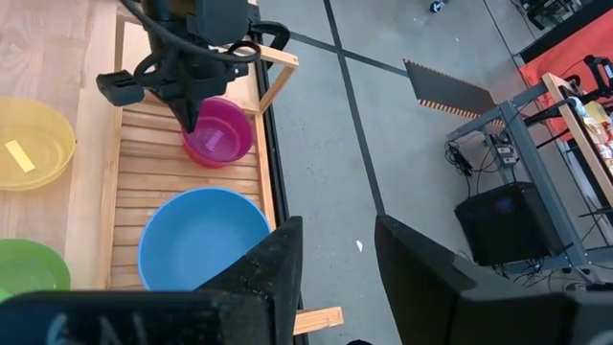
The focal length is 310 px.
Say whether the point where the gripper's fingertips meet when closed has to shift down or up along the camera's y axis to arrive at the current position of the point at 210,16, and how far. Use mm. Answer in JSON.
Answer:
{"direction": "up", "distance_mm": 165}

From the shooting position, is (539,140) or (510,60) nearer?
(539,140)

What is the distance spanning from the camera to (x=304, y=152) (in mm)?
1783

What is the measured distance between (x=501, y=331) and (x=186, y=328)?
4.5cm

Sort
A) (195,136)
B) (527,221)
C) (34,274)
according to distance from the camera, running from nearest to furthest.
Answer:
(34,274) → (195,136) → (527,221)

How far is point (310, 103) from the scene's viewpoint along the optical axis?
1968 millimetres

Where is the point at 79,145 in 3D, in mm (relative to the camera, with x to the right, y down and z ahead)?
(-328, -43, 441)

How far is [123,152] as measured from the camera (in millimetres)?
463

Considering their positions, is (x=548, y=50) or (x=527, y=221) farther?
(x=548, y=50)

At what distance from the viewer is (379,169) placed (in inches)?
81.00

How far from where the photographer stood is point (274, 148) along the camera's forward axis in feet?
1.969

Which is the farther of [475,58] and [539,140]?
[475,58]

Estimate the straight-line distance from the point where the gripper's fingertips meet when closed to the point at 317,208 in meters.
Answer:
1.575

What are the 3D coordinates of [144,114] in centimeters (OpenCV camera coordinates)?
(-27.0, -10.0, 50.7)

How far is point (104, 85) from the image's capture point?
332mm

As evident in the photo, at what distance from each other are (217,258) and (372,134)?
188.5 centimetres

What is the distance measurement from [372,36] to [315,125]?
1.275 m

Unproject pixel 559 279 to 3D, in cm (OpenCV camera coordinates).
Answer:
(198.2, 81.8, 240.1)

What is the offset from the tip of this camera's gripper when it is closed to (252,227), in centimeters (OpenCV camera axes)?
(-8.2, 4.9, 28.8)

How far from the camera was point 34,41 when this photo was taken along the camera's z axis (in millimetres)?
462

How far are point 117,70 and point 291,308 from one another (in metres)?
0.492

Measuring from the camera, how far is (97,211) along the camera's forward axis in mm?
421

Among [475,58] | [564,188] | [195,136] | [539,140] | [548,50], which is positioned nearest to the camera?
[195,136]

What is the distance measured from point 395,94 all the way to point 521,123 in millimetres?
927

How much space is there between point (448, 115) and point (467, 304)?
3.093 meters

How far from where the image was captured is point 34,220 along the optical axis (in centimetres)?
38.4

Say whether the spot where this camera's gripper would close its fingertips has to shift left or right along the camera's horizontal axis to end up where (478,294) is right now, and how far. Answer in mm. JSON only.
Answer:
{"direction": "right", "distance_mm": 20}
